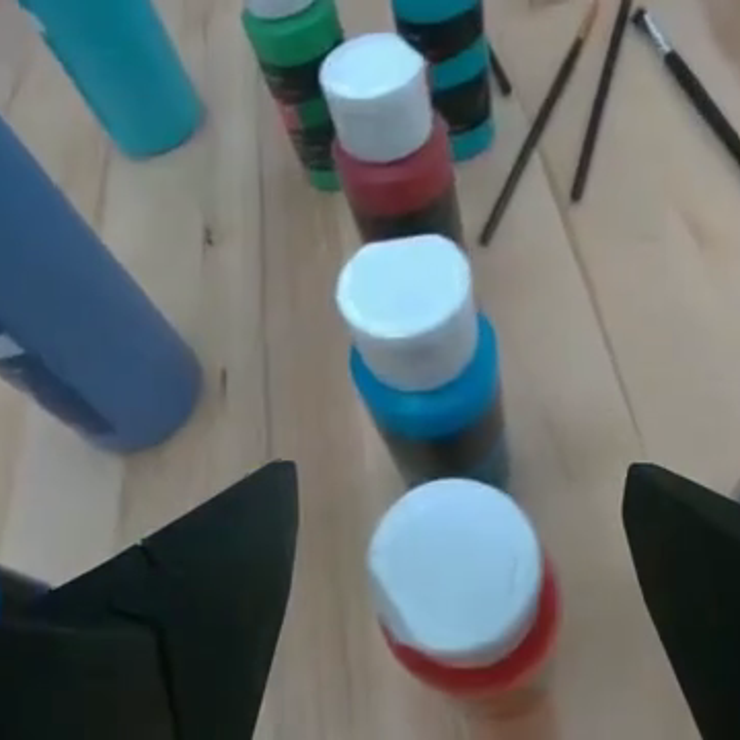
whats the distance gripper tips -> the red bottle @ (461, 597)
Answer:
0.7 inches
